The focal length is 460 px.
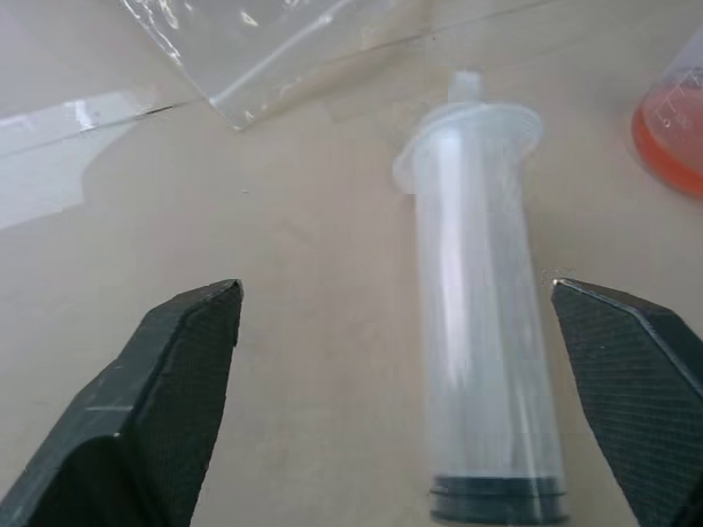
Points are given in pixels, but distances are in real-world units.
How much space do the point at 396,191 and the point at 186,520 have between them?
12.4 cm

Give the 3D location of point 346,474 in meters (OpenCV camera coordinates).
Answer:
(-0.001, 0.056, 0.118)

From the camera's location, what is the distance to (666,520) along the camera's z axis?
0.063m

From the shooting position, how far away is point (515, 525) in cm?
10.0

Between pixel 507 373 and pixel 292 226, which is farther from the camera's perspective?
pixel 292 226

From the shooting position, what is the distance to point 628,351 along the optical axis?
0.238 ft

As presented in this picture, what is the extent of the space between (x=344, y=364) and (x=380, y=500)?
1.47 inches

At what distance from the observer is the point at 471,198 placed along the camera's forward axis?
0.132 metres

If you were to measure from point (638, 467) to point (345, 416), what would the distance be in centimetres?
7.4

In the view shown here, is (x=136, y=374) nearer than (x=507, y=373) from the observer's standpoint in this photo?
Yes

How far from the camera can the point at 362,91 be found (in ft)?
0.621

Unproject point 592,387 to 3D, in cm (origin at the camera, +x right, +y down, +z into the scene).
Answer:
(4.6, 2.4, 8.4)

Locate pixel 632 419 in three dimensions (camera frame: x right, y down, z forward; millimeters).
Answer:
(45, 25, 71)

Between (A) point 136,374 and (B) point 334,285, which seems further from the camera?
(B) point 334,285

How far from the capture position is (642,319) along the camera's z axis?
0.071 metres

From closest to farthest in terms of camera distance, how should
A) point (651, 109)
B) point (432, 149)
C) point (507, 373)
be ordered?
1. point (507, 373)
2. point (432, 149)
3. point (651, 109)

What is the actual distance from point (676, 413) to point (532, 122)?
0.355ft

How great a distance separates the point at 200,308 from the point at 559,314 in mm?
76

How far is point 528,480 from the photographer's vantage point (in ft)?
0.337

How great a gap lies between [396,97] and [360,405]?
0.128 m

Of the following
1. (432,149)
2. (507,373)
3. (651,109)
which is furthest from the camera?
(651,109)

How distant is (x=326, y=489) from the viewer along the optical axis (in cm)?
11.5

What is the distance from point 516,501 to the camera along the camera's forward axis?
0.100 meters
